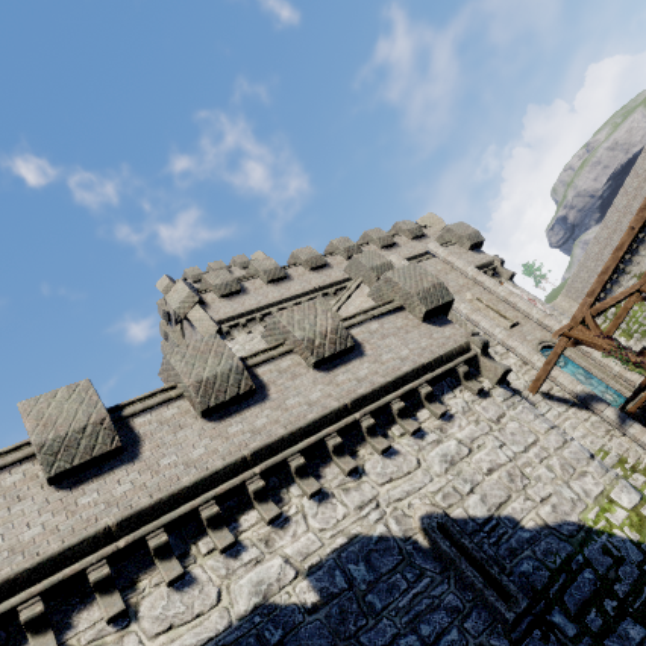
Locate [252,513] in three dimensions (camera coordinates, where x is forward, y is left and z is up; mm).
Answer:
(9344, 1374, -3688)

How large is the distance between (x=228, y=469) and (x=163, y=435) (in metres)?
1.55

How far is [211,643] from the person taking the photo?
757 centimetres

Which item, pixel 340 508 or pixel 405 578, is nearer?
pixel 405 578

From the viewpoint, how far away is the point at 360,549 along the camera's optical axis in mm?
9127

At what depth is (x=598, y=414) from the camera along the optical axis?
18.7 metres

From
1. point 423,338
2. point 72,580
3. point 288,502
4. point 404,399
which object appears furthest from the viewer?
point 423,338

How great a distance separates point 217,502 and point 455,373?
7114 mm

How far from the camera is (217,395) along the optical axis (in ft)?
34.1

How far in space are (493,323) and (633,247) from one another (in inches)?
1053

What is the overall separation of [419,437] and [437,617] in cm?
389

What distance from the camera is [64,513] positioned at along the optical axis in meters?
8.28

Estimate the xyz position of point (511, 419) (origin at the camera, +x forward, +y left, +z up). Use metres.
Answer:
(12.36, -4.76, -2.43)

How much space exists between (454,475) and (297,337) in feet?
15.7

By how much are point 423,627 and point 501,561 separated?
2.13 metres

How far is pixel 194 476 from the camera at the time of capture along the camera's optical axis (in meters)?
9.20

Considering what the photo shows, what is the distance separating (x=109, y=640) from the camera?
739 cm

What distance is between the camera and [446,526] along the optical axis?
965cm

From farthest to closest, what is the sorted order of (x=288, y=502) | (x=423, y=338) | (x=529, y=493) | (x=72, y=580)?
1. (x=423, y=338)
2. (x=529, y=493)
3. (x=288, y=502)
4. (x=72, y=580)

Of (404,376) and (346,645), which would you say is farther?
(404,376)

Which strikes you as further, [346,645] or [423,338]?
[423,338]

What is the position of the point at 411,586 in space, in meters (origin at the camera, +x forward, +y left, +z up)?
(8.76, -1.59, -4.75)

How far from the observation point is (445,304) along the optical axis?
47.4ft
